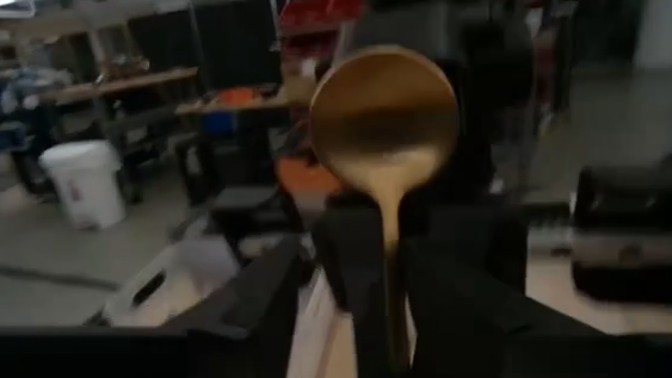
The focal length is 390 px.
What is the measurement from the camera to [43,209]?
3.35 meters

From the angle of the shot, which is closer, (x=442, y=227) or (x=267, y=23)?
(x=442, y=227)

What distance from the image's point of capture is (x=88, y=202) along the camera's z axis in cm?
274.4

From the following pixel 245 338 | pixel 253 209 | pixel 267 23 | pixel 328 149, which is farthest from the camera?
pixel 267 23

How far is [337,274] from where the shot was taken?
0.13m

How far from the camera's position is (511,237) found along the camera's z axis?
12.9 centimetres

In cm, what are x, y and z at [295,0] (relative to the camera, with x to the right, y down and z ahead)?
(-36.4, -168.1, 342.5)

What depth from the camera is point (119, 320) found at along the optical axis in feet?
1.11

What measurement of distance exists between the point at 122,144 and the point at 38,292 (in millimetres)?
1767

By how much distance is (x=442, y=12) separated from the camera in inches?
5.07

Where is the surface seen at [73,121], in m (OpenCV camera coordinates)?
(-2.306, -0.598, 3.292)

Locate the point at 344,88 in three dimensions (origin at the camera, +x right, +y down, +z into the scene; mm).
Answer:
(2, -30, 117)

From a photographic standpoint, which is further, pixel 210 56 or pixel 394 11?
pixel 210 56

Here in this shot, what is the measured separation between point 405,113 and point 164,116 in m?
3.85

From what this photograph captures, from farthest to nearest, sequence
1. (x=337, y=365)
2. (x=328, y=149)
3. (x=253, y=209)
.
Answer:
(x=337, y=365) → (x=253, y=209) → (x=328, y=149)

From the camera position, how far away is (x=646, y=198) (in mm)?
129

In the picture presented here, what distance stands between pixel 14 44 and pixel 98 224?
3241mm

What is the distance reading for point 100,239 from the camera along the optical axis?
262.1 centimetres

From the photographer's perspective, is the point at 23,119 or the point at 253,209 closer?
the point at 253,209

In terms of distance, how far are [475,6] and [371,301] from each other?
103 mm

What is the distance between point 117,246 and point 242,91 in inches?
54.95

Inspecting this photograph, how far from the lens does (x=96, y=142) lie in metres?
2.82

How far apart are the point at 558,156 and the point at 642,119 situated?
129.7 centimetres
